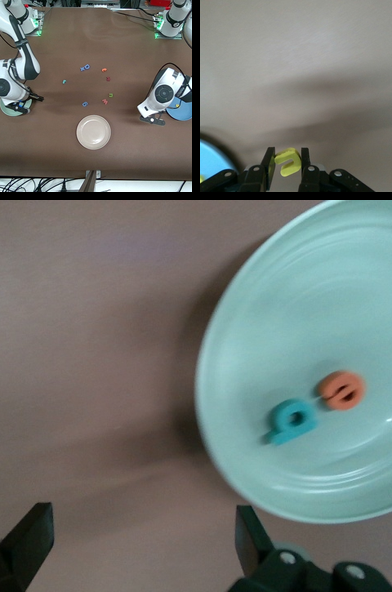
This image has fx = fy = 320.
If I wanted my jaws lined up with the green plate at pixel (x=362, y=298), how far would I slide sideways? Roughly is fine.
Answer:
Right by 13 cm.
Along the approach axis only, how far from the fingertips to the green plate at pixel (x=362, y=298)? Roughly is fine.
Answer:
Approx. 3 cm.
